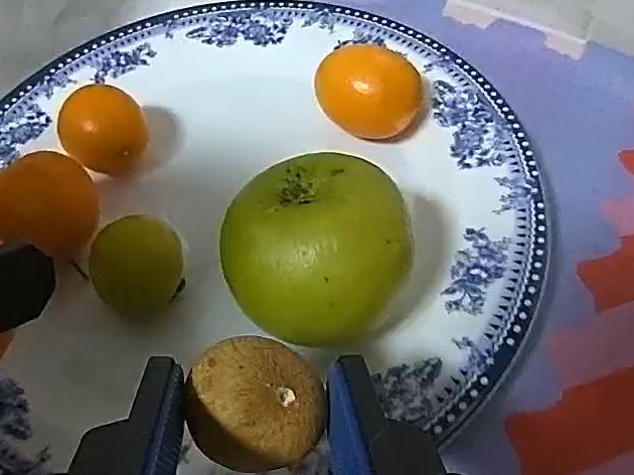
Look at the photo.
Would a left-to-right scan of this photo reach the large green apple at x=315, y=244 before the small green fruit at x=136, y=258?
Answer:
no
Suppose a straight sweep across the picture passes the large green apple at x=315, y=244 and then the small green fruit at x=136, y=258. Does it end on the right or left side?
Answer:
left
Looking at a transparency of this image from its reverse side, is the blue-and-white patterned plate at x=220, y=80 to the left or right?
Answer:
right
